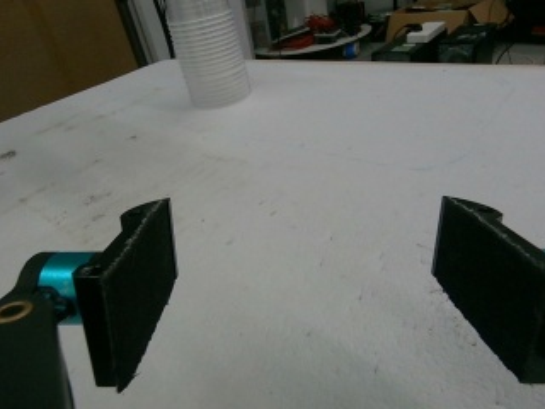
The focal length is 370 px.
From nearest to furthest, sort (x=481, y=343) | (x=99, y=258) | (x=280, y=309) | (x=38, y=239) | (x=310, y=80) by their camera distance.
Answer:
(x=99, y=258) < (x=481, y=343) < (x=280, y=309) < (x=38, y=239) < (x=310, y=80)

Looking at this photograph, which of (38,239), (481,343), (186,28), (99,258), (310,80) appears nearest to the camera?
(99,258)

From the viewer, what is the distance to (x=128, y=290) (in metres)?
0.074

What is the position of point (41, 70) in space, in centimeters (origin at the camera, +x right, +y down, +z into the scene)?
(-99.0, -57.4, 155.6)

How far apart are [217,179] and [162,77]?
1.232 ft

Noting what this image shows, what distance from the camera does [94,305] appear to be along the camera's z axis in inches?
2.57

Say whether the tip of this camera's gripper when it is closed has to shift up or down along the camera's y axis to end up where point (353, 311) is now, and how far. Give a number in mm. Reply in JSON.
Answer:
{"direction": "down", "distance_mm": 38}

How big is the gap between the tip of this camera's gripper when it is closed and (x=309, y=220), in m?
0.101

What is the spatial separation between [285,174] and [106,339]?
0.202m

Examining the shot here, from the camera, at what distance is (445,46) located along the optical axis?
1436 millimetres

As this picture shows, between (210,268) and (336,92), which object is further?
(336,92)

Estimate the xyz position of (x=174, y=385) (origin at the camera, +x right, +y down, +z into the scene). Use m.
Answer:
(-0.038, 0.070, 0.143)

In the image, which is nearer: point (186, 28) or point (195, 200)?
point (195, 200)

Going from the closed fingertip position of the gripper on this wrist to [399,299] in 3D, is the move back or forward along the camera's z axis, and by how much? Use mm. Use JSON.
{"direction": "forward", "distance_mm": 45}

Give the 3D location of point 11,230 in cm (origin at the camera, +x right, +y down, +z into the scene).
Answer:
(-19.0, 1.9, 26.4)

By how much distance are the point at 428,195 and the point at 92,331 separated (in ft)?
0.626

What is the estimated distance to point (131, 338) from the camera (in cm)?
7.3

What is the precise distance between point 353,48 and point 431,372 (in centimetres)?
277.2

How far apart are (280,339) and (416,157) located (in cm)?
15.8

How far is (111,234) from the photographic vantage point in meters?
0.236

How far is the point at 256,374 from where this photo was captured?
0.141m

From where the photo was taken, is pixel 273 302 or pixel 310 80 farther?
pixel 310 80

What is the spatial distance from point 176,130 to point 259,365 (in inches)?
10.98

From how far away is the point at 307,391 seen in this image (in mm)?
132

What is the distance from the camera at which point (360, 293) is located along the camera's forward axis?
0.163m

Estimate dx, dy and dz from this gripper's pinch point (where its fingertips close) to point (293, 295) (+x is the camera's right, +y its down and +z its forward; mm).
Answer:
(3, 35, 57)

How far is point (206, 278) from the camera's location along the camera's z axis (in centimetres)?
18.8
